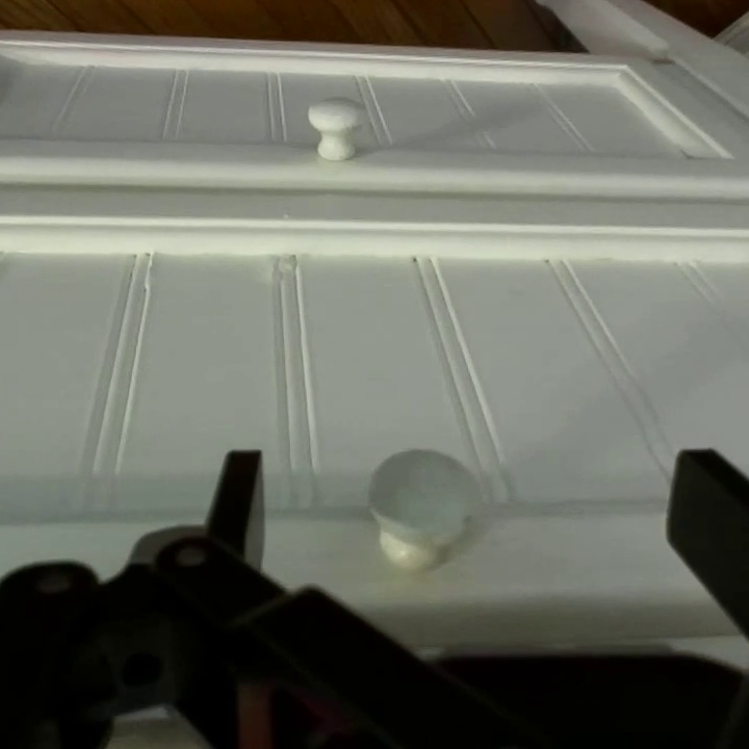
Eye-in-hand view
lens-to-white top drawer at (x=242, y=363) distance	25.2 centimetres
grip width for the round white knob at (x=425, y=504)	2.8 centimetres
the round white knob at (x=425, y=504) depth estimate	17.4 centimetres
